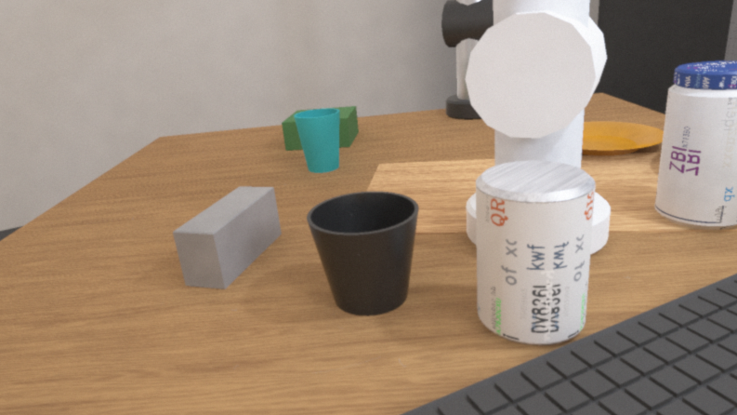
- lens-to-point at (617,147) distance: 0.718 m
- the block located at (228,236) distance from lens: 0.453 m
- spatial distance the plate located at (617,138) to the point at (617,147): 0.050 m
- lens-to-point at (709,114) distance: 0.438 m
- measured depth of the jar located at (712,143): 0.445 m
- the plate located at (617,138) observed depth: 0.760 m
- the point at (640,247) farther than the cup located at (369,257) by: 0.095 m
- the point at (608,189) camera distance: 0.589 m
